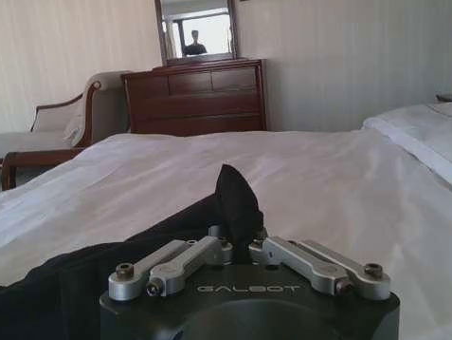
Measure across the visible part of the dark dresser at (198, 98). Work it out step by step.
True size ≈ 110.7 cm
Opposite edges: (128, 104), (263, 93)
Size in the image = √((263 − 128)² + (104 − 93)²) = 135 px
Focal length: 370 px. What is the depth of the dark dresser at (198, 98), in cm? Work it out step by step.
Distance from the camera = focal length × true size ÷ size in the image = 370 × 110.7 ÷ 135 = 303.4 cm
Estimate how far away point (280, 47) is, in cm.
318.8
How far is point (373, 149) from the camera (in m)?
1.024
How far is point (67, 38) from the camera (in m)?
3.534
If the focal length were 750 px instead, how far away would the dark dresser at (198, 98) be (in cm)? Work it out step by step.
Distance from the camera = focal length × true size ÷ size in the image = 750 × 110.7 ÷ 135 = 615.0 cm
